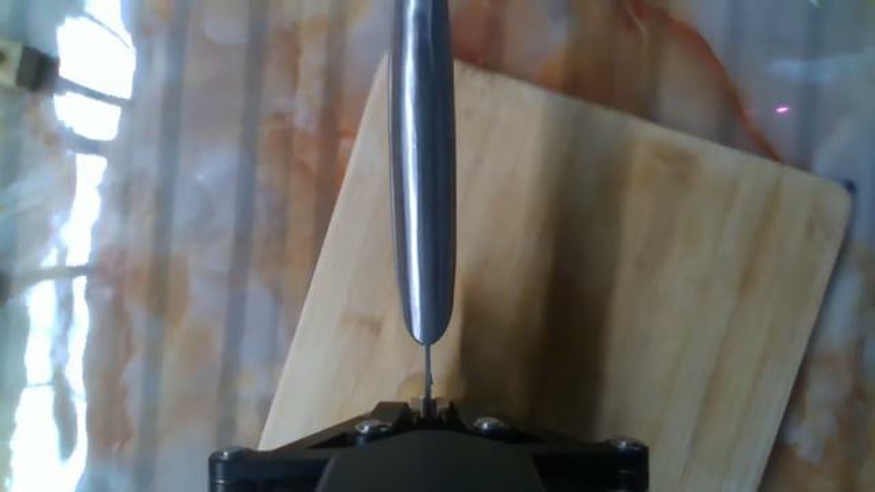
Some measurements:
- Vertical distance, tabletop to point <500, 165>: 0.7 inches.
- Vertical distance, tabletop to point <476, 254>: 0.7 inches.
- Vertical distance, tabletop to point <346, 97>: 0.0 inches.
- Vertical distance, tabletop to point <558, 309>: 0.6 inches.
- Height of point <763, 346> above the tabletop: 0.7 inches.
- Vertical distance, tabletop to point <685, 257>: 0.7 inches.
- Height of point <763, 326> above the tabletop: 0.7 inches.
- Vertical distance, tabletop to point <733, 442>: 0.6 inches.
